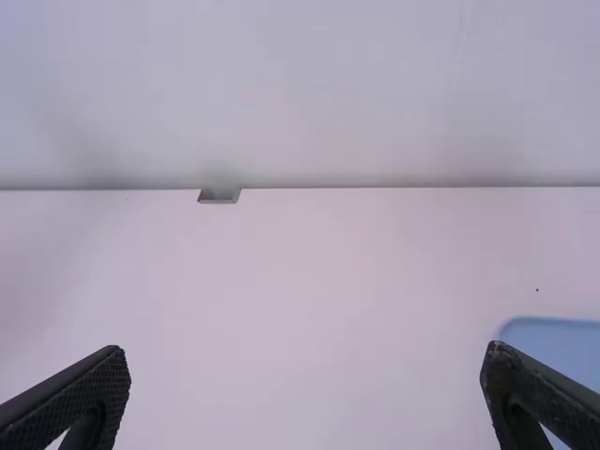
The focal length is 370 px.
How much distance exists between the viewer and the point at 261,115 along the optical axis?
19.40 inches

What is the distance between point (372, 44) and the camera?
0.404 m

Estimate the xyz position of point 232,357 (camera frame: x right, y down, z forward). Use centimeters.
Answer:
(-7.3, 13.7, 39.3)

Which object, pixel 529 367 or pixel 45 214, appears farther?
pixel 45 214

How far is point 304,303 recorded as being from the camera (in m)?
0.425

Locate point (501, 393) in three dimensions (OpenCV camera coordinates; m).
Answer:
(0.047, 0.038, 0.085)

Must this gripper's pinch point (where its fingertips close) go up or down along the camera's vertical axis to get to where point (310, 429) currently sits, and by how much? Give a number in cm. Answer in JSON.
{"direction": "down", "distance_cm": 15.1}

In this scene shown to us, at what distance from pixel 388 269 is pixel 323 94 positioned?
23.0 cm

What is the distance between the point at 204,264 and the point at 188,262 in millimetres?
24

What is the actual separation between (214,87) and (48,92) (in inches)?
9.65

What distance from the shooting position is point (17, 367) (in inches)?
16.44

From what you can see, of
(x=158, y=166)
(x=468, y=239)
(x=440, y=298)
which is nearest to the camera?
(x=440, y=298)

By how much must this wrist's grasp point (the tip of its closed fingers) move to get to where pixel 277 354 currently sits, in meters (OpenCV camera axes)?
(-0.025, 0.098, 0.294)

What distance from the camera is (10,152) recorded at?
60.7 centimetres

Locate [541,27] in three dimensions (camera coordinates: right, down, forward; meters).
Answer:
(0.245, -0.206, 0.371)

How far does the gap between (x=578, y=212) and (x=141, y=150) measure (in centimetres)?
61.6

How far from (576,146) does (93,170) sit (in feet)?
2.346

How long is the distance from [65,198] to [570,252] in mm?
735

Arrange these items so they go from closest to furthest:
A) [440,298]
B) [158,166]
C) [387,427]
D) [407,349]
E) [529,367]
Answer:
[529,367], [387,427], [407,349], [440,298], [158,166]

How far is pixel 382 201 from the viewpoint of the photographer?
51.6cm

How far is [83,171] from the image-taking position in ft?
2.023

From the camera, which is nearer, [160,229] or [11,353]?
[11,353]

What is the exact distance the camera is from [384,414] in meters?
0.339

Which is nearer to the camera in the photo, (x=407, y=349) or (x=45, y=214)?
(x=407, y=349)

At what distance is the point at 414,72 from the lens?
42.2 centimetres

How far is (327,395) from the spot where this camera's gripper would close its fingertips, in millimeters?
291

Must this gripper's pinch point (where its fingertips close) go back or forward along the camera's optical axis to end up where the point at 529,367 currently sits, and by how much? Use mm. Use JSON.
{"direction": "back", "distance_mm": 19}
